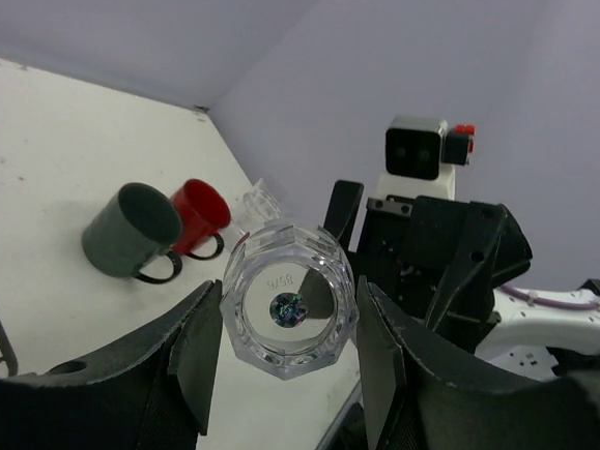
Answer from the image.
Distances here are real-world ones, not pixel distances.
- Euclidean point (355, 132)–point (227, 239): 388 mm
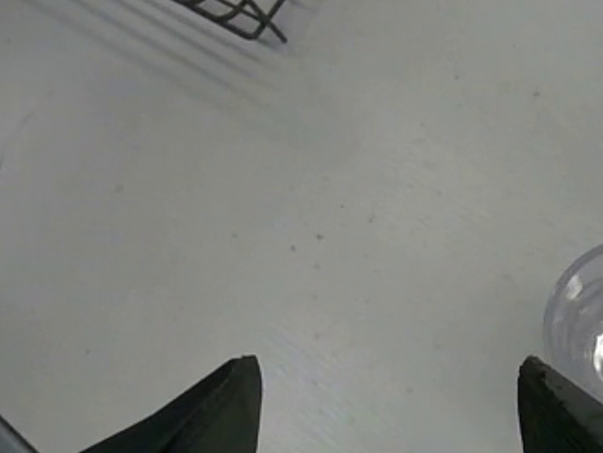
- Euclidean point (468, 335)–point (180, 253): 170 mm
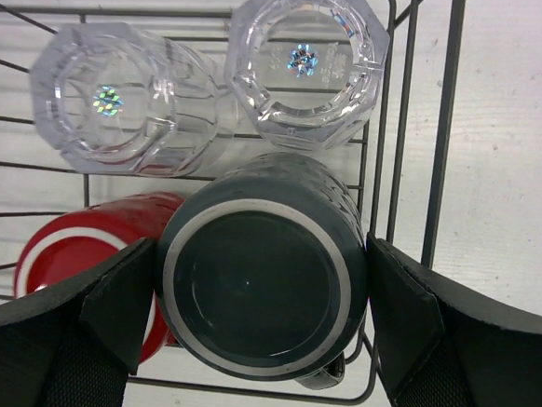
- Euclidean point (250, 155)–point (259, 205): 146 mm
